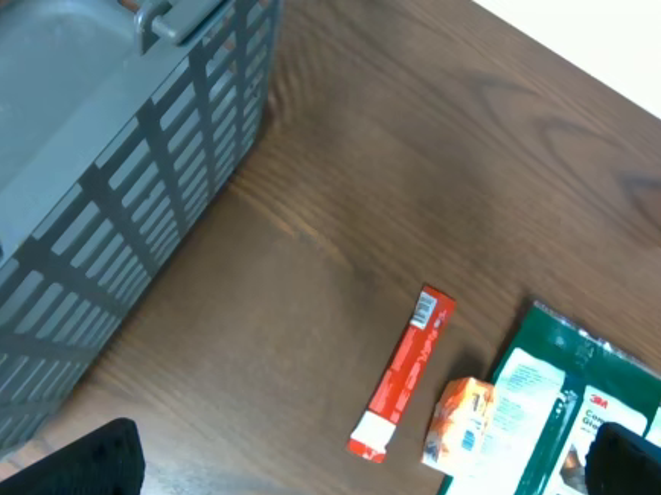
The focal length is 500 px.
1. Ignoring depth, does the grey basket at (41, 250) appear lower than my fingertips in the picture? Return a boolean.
false
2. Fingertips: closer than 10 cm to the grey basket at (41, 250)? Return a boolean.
false
